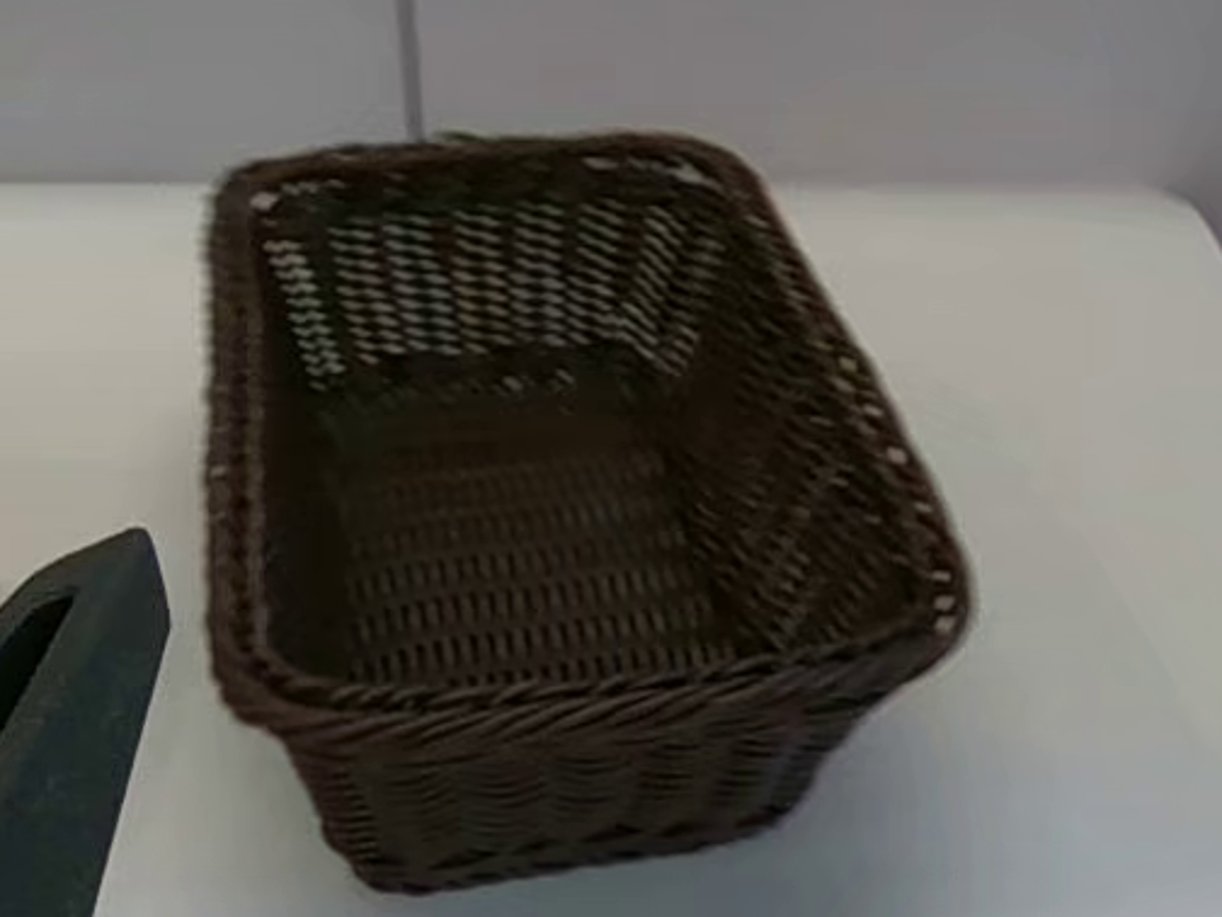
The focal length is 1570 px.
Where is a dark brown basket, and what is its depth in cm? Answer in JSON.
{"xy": [587, 559], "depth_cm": 55.1}
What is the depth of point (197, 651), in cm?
52.2
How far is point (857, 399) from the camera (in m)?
0.469
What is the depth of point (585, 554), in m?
0.553
